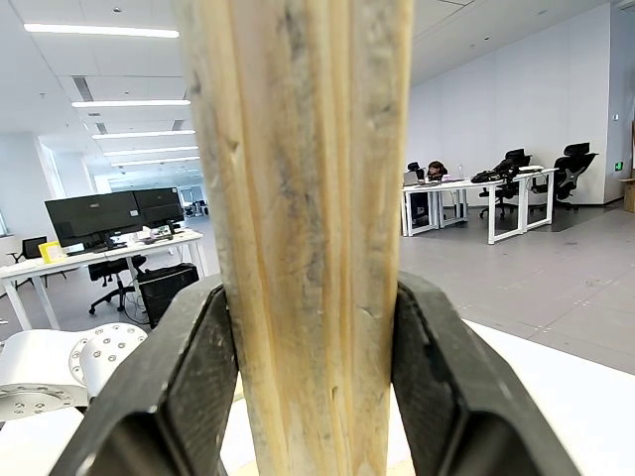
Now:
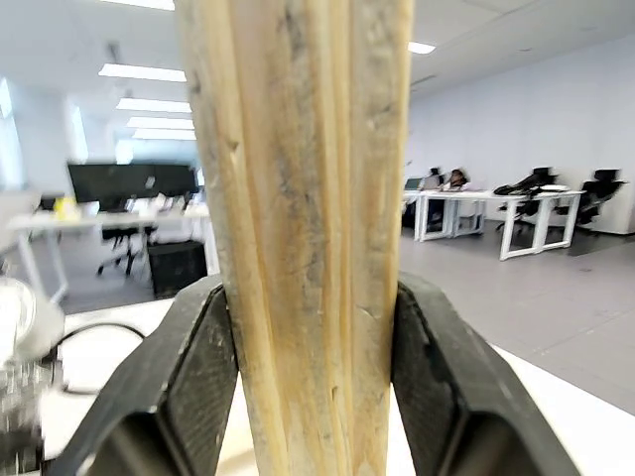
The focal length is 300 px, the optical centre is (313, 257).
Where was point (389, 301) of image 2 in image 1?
on the gripper
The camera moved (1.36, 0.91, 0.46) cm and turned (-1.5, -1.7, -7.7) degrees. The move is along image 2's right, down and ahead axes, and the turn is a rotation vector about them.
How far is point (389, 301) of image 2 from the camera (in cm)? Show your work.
In image 1: it moves with the camera, so can't triangulate
Estimated depth ≈ 7.4 cm
